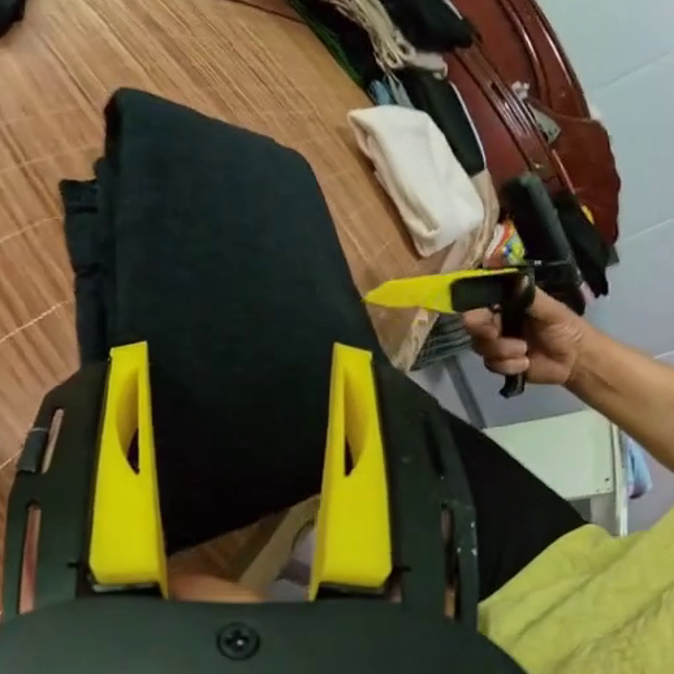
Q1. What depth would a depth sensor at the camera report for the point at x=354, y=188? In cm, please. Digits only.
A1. 64.6

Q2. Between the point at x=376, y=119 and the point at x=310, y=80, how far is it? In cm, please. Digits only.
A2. 19.4

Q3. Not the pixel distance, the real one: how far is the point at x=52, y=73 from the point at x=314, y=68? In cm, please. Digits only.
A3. 65.3

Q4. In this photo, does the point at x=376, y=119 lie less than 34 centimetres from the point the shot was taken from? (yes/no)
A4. No

